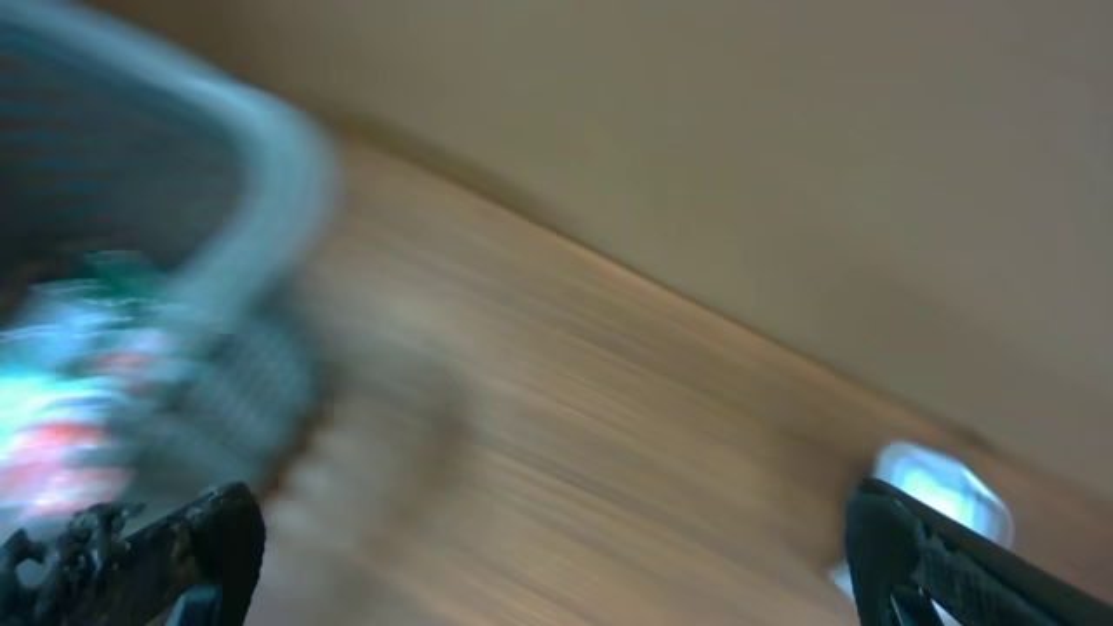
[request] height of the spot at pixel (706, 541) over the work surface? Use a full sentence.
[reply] Measured up from the work surface, the spot at pixel (706, 541) is at 0.0 inches.
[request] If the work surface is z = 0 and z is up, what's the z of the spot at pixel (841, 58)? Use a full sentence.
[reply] The spot at pixel (841, 58) is 12.1 inches above the work surface.
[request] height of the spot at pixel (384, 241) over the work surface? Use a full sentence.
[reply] Measured up from the work surface, the spot at pixel (384, 241) is at 0.0 inches.
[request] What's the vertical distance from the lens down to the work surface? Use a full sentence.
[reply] The camera is 20.2 inches above the work surface.
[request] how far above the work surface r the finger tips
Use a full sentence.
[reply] The fingertips are 16.3 inches off the work surface.
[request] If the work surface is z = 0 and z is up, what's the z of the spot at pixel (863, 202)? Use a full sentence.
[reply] The spot at pixel (863, 202) is 8.4 inches above the work surface.
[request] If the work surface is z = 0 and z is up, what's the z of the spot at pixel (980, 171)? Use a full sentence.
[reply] The spot at pixel (980, 171) is 10.8 inches above the work surface.
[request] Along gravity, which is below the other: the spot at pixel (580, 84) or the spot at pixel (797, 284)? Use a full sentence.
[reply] The one that's lower is the spot at pixel (797, 284).
